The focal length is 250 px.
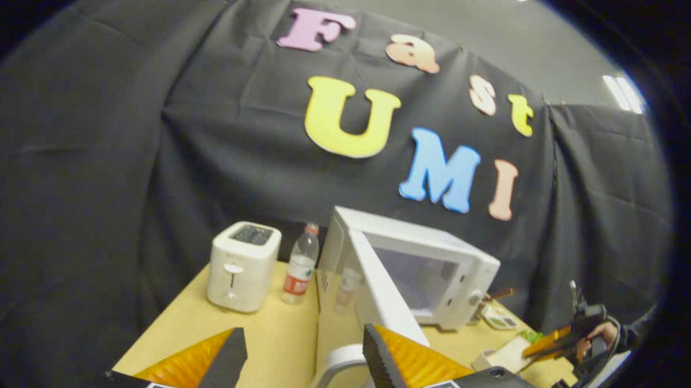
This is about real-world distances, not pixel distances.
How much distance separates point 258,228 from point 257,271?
0.625 feet

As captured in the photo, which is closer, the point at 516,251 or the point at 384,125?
the point at 384,125

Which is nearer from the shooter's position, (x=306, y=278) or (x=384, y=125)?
(x=306, y=278)

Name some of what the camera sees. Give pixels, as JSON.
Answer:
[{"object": "dark sleeve", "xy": [641, 329]}]

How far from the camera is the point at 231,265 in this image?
43.5 cm

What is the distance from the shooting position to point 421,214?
3.179 feet

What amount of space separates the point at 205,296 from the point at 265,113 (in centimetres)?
68.9

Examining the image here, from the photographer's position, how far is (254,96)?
78.3 centimetres

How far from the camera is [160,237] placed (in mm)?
696

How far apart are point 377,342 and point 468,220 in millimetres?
1064

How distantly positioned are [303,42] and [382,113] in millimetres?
487

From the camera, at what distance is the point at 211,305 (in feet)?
1.440

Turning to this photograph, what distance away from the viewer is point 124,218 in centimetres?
54.1

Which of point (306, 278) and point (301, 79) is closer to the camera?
point (306, 278)

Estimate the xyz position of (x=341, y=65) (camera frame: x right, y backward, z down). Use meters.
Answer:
(0.009, -0.894, -0.607)

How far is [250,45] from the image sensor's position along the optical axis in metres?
0.775

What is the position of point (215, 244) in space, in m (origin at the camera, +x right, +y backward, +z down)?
(-0.265, -0.442, 0.112)

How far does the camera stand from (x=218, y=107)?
2.423 feet
